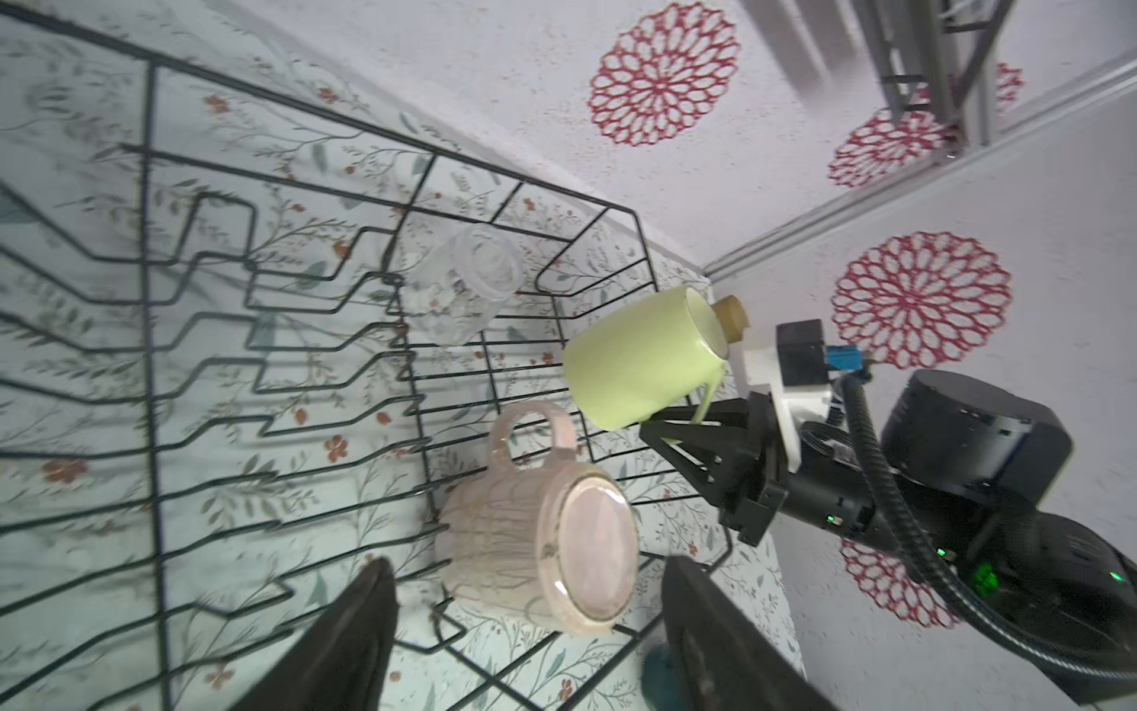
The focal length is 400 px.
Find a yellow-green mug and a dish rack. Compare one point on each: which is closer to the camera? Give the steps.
Yellow-green mug: pixel (653, 351), depth ≈ 28.6 cm
Dish rack: pixel (144, 361), depth ≈ 23.2 cm
Depths: 23.2 < 28.6
Closer to the camera: dish rack
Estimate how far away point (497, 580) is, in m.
0.231
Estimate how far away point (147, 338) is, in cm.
23.6
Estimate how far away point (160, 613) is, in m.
0.207
